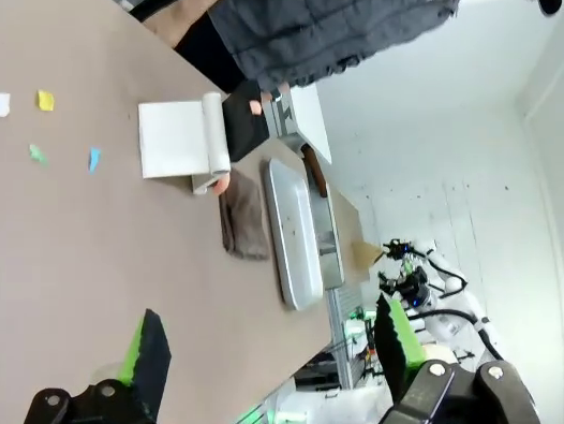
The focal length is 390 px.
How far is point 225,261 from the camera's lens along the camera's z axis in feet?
2.066

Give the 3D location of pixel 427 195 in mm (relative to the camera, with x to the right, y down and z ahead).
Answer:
(1637, -183, 4150)

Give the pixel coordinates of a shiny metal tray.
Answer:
[291,229]

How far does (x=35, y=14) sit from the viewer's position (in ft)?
1.024

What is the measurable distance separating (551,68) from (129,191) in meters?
3.511

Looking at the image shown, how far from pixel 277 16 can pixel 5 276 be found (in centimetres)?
69.9

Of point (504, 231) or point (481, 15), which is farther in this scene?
point (504, 231)

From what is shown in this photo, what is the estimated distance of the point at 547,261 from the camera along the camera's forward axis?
3.472 metres

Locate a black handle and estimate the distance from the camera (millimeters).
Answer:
(246, 130), 469 millimeters

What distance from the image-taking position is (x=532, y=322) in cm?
343.5

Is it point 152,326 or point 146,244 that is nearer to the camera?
point 152,326

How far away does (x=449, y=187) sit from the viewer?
13.310ft

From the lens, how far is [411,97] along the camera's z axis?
12.287 ft

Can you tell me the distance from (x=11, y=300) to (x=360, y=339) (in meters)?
2.129

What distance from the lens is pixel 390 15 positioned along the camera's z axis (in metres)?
0.758

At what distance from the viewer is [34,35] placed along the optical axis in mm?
311

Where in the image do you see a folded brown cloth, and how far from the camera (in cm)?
(242, 227), 68.1 cm

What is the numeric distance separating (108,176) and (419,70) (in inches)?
136.34

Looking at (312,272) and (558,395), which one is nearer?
(312,272)

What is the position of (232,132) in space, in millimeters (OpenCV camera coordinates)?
(-63, -102, 484)
